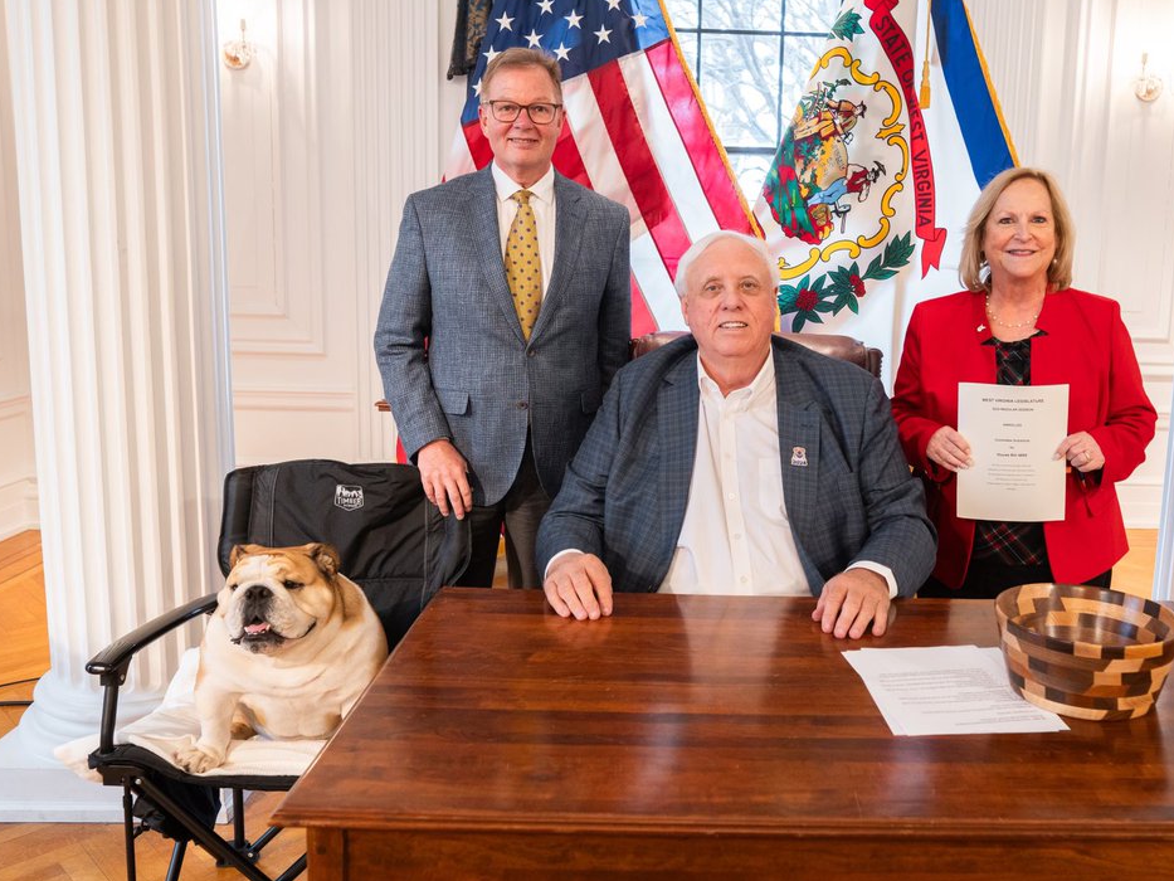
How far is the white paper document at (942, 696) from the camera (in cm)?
139.9
